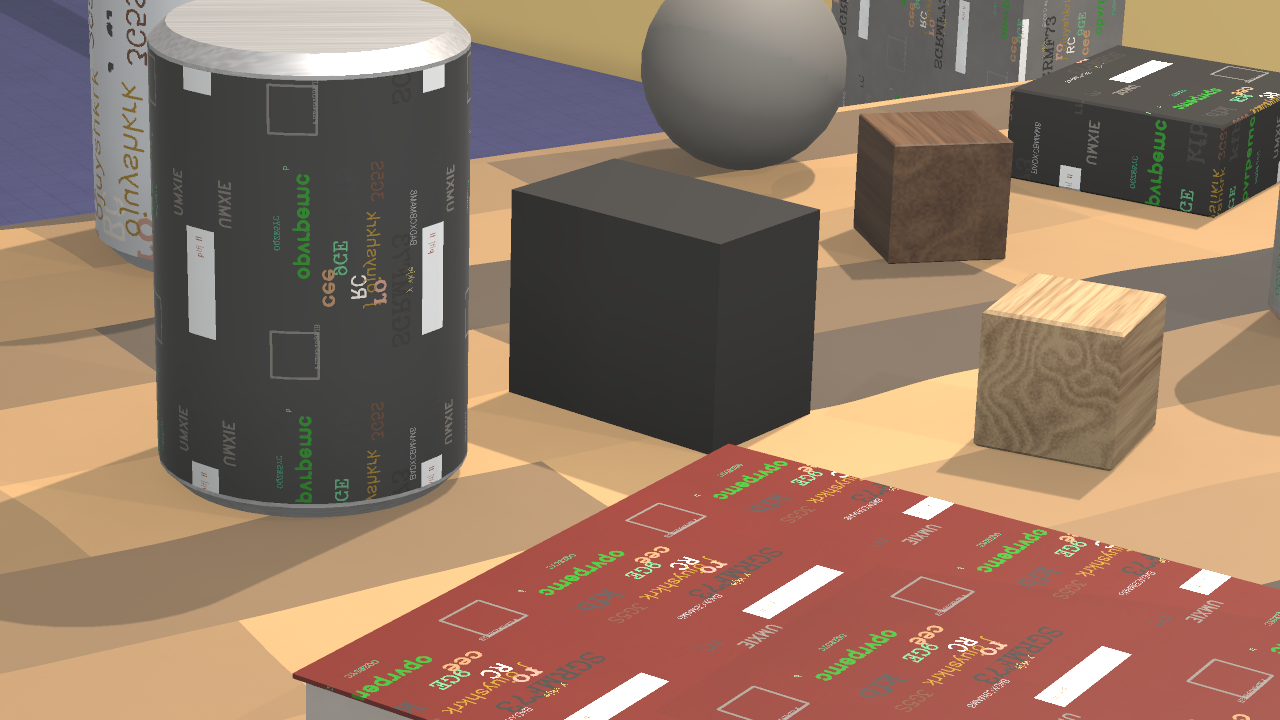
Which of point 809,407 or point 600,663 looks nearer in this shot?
point 600,663

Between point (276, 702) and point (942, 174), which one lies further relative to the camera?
point (942, 174)

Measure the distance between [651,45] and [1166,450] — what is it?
0.276 metres

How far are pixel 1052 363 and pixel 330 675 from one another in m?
0.243

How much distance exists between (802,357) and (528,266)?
73 millimetres

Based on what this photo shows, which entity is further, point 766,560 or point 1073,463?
point 1073,463

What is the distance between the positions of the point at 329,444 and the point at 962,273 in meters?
0.263

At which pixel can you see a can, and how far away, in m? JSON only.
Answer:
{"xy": [310, 251], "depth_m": 0.675}

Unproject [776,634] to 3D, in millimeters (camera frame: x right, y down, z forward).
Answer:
(27, 53, 589)

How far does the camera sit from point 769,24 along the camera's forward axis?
3.120 ft

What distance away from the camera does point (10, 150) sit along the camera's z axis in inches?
142.05

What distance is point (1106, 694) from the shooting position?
1.864 ft

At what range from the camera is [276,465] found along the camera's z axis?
0.693 meters

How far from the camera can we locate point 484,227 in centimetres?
92.1

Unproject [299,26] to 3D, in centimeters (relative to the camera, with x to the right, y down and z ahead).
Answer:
(-7.7, -7.6, 68.8)

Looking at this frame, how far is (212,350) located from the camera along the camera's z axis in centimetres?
68.9

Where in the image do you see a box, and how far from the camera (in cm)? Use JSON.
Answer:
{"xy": [1150, 130], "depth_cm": 95.5}

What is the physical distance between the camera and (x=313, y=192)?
67.1 cm

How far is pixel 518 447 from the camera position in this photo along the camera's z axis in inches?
29.42
